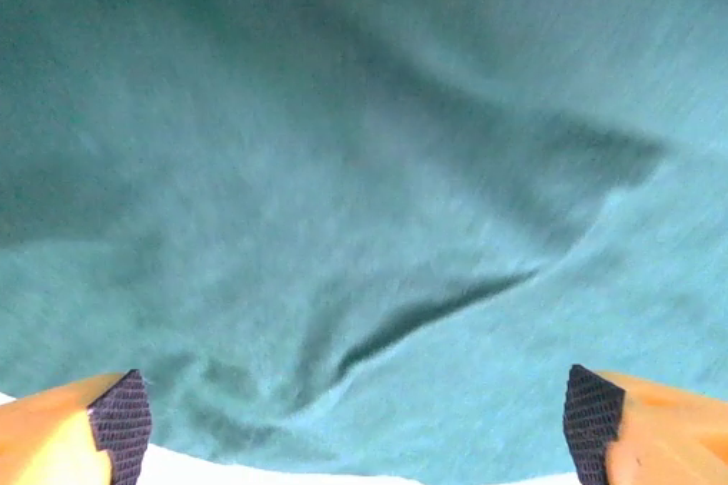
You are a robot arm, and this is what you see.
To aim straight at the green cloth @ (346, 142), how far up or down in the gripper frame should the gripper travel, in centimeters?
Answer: up 3.0 cm
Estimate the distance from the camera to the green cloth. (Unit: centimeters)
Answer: about 11.9 cm
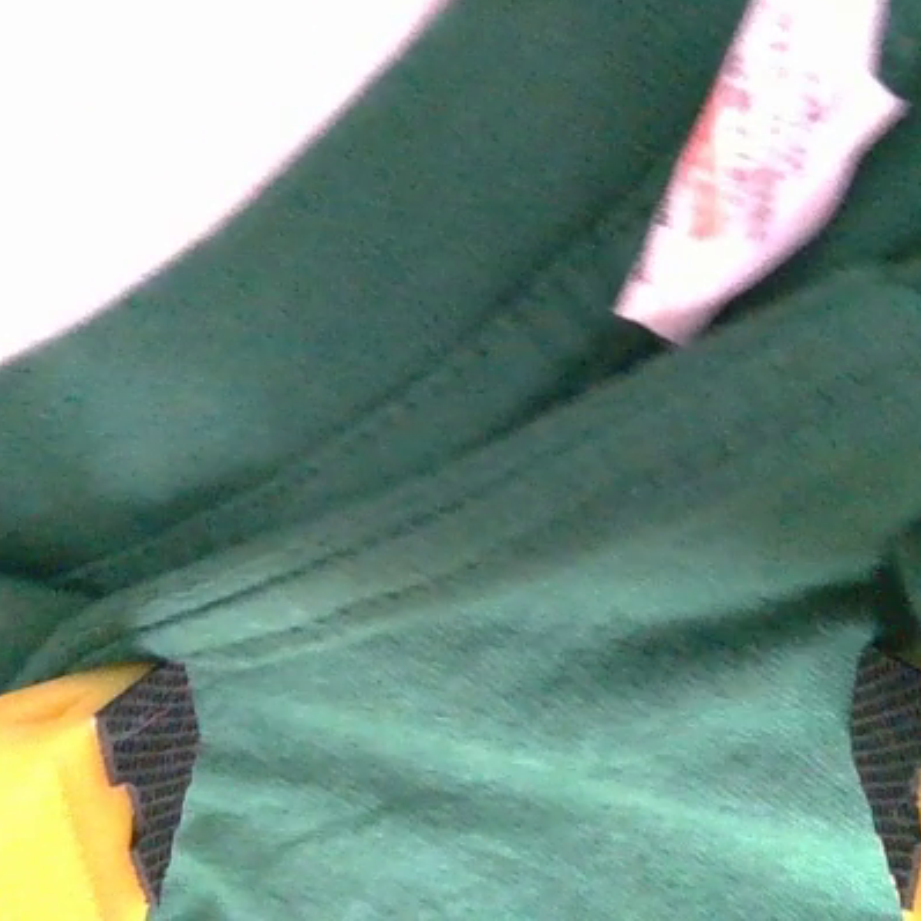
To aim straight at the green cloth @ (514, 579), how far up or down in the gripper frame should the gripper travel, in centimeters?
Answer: up 1.8 cm
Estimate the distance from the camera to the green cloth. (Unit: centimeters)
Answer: about 8.3 cm
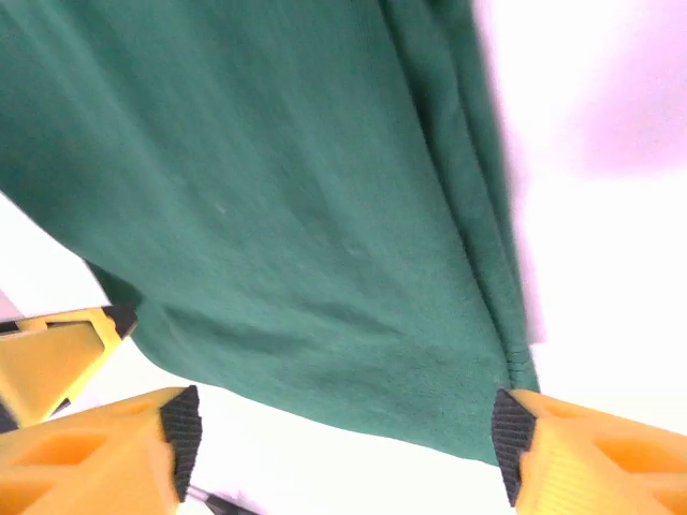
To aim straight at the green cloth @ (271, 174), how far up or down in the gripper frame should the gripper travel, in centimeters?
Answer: up 2.9 cm
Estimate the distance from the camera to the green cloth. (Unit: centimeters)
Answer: about 15.7 cm
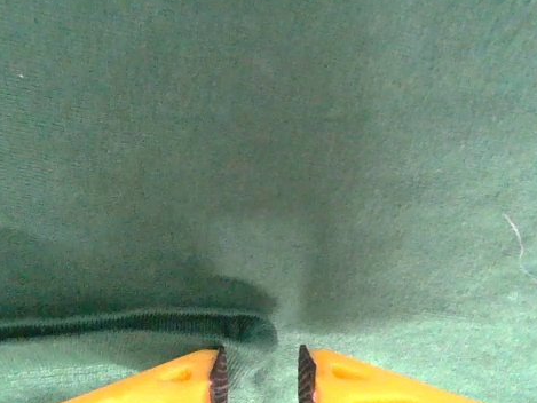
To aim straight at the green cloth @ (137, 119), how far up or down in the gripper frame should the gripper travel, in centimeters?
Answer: up 5.0 cm
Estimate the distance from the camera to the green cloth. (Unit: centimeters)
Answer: about 8.2 cm
